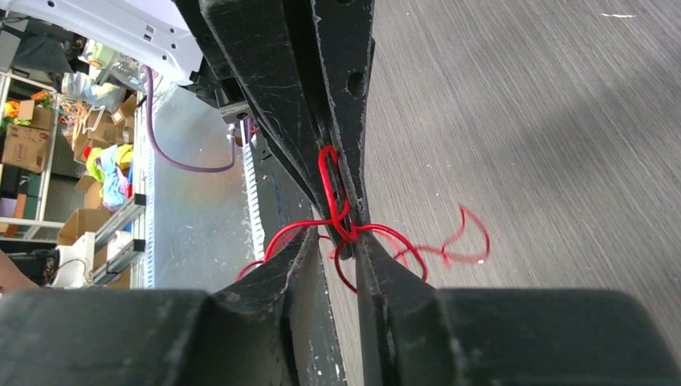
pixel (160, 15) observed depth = 42 cm
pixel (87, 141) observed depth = 336 cm
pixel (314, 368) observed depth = 42 cm
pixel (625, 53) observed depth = 28 cm
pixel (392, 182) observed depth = 40 cm
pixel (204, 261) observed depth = 62 cm
